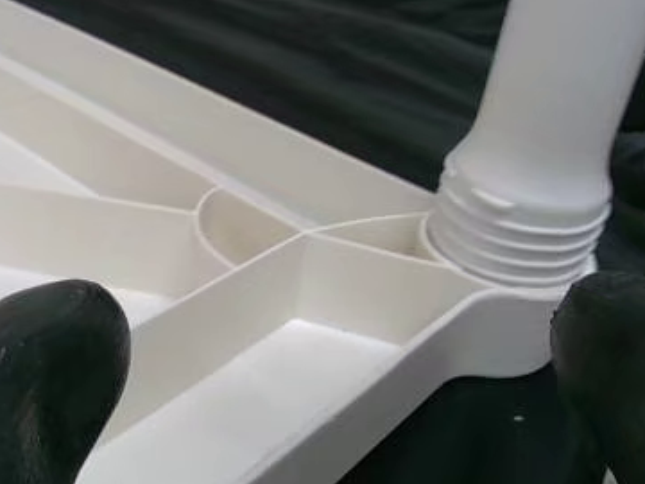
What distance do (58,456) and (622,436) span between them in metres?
0.064

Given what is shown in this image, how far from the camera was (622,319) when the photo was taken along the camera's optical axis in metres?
0.086

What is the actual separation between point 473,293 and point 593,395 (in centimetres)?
11.7

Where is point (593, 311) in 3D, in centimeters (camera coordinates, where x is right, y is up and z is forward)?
(3.4, -0.9, 9.3)

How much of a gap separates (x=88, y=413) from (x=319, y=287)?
0.464 feet

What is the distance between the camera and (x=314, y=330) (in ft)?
0.729

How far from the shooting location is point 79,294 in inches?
3.60

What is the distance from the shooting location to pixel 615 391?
0.088 metres

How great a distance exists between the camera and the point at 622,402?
0.086 m

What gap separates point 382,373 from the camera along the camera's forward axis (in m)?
0.171

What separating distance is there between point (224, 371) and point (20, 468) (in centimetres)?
13.9

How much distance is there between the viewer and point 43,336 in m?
0.076

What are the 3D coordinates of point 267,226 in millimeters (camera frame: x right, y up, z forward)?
(-18, 5, 233)

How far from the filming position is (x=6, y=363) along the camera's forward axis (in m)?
0.069

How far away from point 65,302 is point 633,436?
0.226 feet

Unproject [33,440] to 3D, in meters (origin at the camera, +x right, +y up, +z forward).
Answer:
(-0.028, -0.019, 0.068)

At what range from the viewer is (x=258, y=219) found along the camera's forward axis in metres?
0.235
